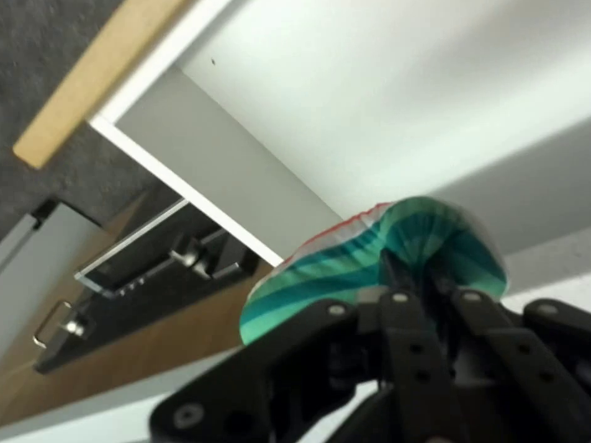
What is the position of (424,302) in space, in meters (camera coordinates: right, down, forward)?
(0.041, 0.026, 0.143)

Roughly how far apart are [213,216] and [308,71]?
5.16 inches

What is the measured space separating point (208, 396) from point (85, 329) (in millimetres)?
794

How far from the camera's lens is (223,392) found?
92 mm

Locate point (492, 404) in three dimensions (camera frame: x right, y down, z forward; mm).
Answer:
(39, 36, 88)

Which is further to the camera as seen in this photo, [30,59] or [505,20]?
[30,59]

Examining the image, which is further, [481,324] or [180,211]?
[180,211]

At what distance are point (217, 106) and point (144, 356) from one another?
0.34 metres

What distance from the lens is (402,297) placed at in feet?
0.41

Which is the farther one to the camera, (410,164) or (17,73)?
(17,73)

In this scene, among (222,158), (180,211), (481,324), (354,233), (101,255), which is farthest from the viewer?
(101,255)

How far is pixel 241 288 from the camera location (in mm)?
498

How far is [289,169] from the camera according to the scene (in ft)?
1.37

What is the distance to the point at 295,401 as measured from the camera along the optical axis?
10.6 cm

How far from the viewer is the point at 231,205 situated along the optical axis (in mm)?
344

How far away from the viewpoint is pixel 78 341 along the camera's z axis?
2.563ft

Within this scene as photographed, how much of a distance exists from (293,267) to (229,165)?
0.20 meters

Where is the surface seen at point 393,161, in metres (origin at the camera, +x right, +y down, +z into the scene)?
(0.085, -0.052, 0.390)

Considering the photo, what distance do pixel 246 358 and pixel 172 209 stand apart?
2.025 ft

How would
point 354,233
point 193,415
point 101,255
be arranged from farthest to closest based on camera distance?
1. point 101,255
2. point 354,233
3. point 193,415

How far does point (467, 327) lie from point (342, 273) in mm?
65

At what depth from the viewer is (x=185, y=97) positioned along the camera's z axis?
1.172 feet

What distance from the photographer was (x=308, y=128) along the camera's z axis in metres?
0.38
